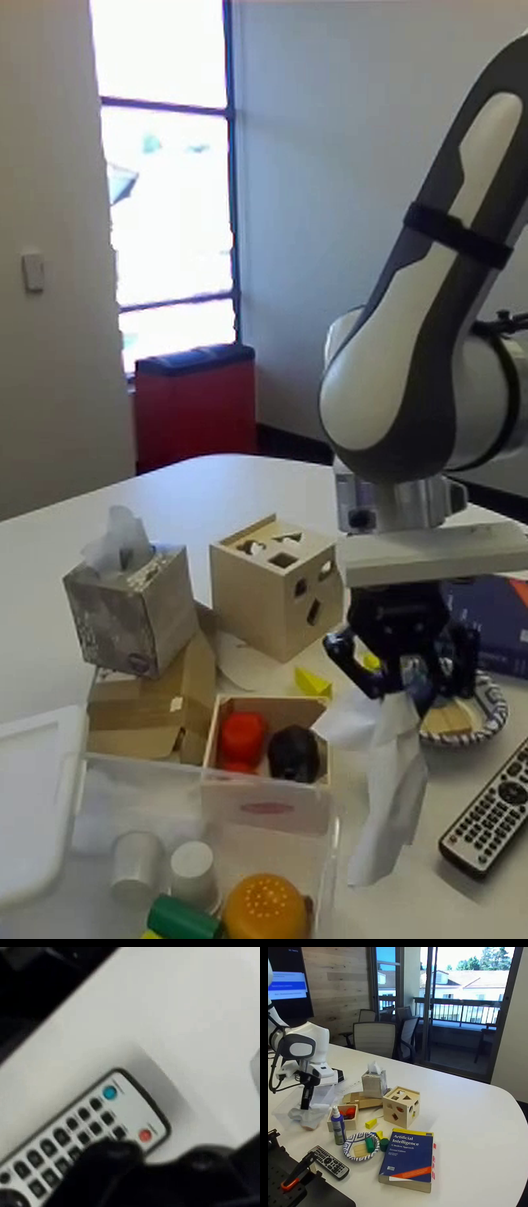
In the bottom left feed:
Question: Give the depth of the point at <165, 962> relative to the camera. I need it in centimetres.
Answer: I'd say 35.5 cm.

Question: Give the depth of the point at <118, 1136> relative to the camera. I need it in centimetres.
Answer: I'd say 34.5 cm.

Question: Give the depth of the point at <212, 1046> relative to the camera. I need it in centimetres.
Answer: I'd say 35.4 cm.

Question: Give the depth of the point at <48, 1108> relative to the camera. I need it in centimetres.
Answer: I'd say 36.8 cm.

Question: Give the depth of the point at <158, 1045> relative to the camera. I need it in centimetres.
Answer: I'd say 35.8 cm.

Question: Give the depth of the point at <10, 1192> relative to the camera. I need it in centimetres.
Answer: I'd say 35.4 cm.

